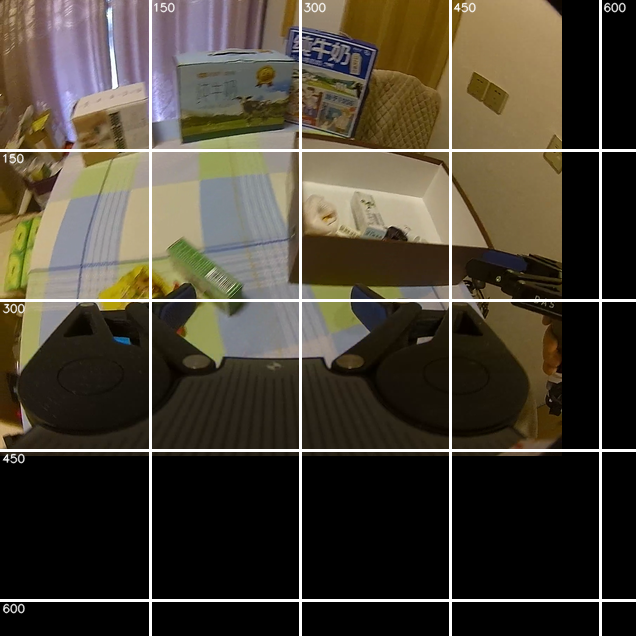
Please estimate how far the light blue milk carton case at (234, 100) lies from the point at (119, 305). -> 48.8 cm
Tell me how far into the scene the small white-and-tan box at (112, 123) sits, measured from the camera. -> 46.1 cm
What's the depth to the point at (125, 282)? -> 32.8 cm
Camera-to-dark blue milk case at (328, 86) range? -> 60.8 cm
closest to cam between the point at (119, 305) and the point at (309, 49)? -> the point at (119, 305)
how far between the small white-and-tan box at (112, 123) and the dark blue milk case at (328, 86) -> 53.3 cm
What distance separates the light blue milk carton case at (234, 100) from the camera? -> 55.8 cm
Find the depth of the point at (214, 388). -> 5.0 cm
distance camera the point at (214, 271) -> 32.3 cm
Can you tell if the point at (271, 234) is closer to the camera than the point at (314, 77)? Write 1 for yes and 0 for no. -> 1
